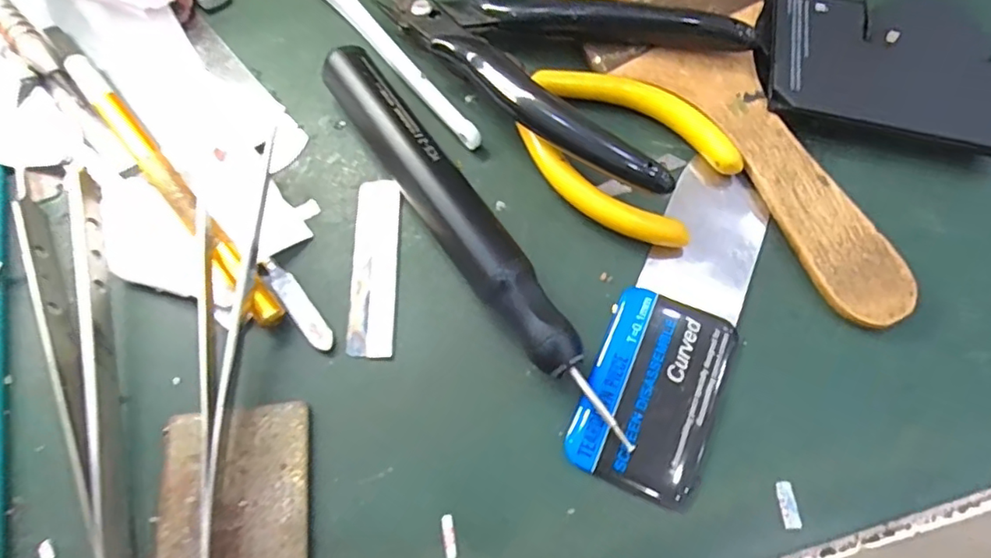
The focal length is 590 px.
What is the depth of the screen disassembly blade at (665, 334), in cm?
17.0
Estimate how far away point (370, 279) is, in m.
0.17
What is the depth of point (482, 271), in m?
0.17
